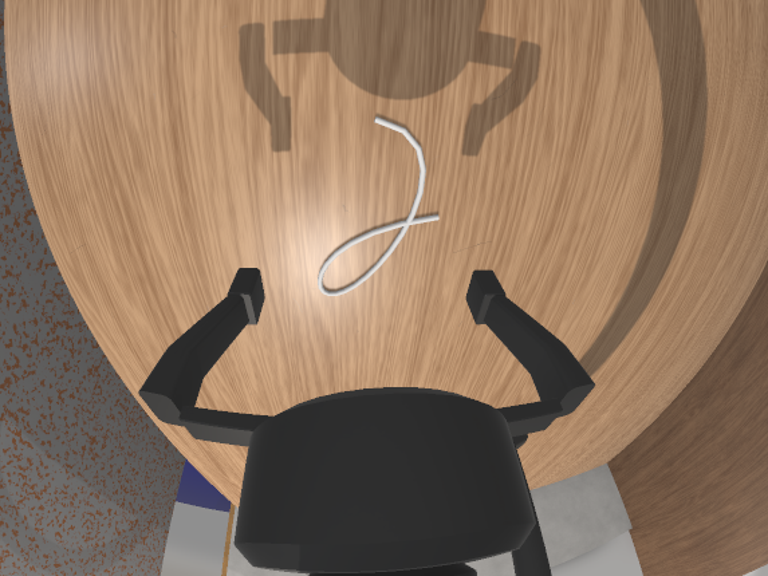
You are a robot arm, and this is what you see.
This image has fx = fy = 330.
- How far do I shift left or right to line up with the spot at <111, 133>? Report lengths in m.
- Something like 0.178m to the left.
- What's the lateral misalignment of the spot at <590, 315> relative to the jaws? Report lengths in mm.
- I'd say 246mm to the right.
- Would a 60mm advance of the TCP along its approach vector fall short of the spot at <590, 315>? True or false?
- True.
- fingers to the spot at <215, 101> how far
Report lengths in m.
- The gap is 0.145m.
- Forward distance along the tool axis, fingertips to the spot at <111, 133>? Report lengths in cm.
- 7.7cm or so.
